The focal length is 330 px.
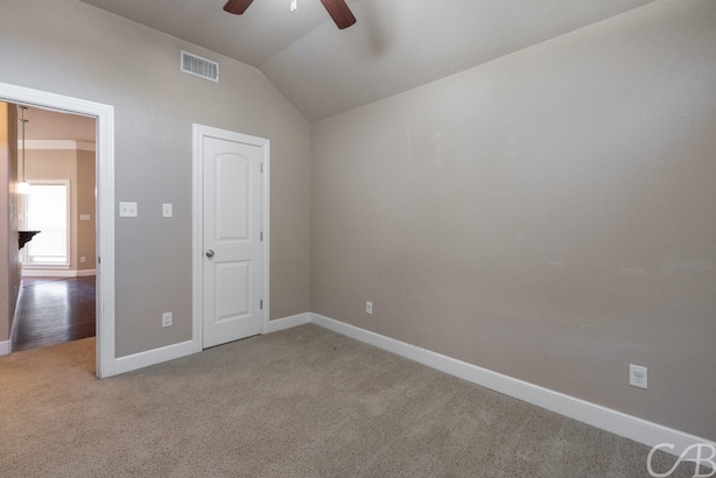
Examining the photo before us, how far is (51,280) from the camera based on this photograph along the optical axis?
6757mm

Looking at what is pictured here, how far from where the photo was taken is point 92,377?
2.55 m

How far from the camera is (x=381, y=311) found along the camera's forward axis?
3.28 m

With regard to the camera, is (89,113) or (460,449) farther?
(89,113)

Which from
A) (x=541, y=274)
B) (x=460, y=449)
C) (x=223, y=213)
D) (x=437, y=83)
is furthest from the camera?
(x=223, y=213)

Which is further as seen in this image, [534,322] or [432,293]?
[432,293]

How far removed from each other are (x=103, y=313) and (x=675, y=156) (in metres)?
3.93

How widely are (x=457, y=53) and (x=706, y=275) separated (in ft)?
6.72

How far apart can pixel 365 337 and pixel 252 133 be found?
2462 mm

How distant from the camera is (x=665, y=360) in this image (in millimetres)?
1824

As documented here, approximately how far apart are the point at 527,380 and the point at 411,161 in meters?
1.96

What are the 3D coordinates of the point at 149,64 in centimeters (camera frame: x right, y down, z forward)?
(-176, -147, 276)

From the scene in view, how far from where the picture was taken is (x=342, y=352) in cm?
313

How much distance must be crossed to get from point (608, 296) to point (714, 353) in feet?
1.63

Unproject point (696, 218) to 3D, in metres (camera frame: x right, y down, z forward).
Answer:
(1.77, -0.11, 1.73)

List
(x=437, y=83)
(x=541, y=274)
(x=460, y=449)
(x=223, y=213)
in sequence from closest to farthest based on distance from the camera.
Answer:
(x=460, y=449)
(x=541, y=274)
(x=437, y=83)
(x=223, y=213)

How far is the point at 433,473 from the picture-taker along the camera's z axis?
5.33 feet

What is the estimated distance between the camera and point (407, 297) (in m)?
3.06

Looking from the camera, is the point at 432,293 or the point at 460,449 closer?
the point at 460,449

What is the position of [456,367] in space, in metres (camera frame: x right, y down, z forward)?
(0.81, 1.06, 2.68)

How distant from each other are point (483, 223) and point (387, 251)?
992 millimetres

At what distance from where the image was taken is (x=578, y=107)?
6.83 ft

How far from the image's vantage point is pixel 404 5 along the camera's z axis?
2.33 m
